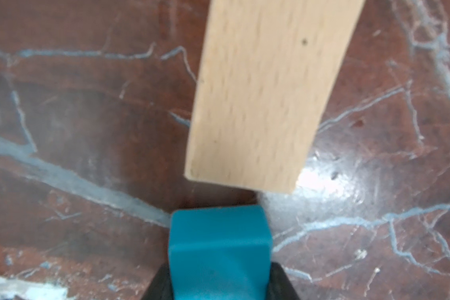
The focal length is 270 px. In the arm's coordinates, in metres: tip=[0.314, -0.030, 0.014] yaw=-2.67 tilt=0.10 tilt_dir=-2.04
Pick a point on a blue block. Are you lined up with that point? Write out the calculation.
Blue block: at (221, 240)
Going straight down, the gripper lands at: (221, 277)
Offset right in the image: about -0.001 m
Offset up in the image: about 0.025 m
Image right, in the arm's axes = (cos(yaw), sin(yaw)) = (cos(-2.67), sin(-2.67)) = (-0.891, -0.454)
Image up, in the arm's axes = (-sin(yaw), cos(yaw)) = (0.454, -0.891)
Move = offset right * image right + offset up * image up = -0.001 * (-0.891, -0.454) + 0.025 * (0.454, -0.891) = (0.012, -0.022) m
Target = tip + move = (0.314, -0.030) + (0.012, -0.022) = (0.326, -0.052) m
Length of the move = sqrt(0.012^2 + (-0.022)^2) = 0.025 m
Lined up (within 0.02 m)? 0.025 >= 0.02, so no
